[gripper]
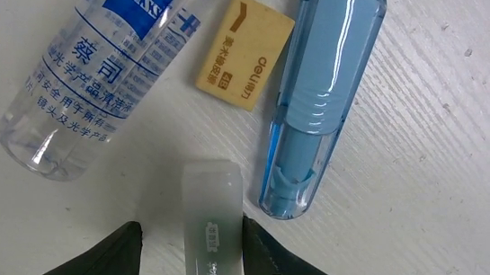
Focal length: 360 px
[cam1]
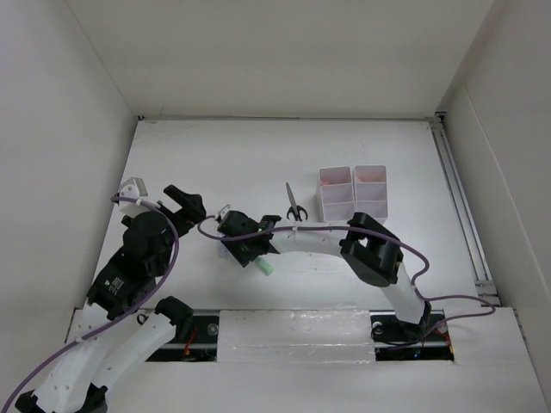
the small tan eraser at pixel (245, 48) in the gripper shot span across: 0.9 in.
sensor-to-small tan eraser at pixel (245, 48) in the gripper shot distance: 4.5 in.
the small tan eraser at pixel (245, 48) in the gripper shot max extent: 1.2 in.
